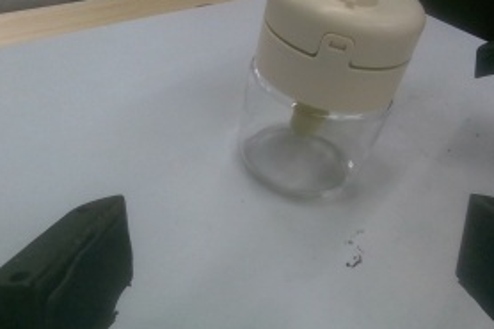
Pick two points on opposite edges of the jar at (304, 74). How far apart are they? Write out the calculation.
Physical size ~ 7.6 cm
Opposite edges: (254, 53), (388, 110)
Apparent size = sqrt((388 - 254)**2 + (110 - 53)**2) = 146 px
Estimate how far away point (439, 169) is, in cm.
28.7
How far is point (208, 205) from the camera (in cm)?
22.4
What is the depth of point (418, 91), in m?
0.367
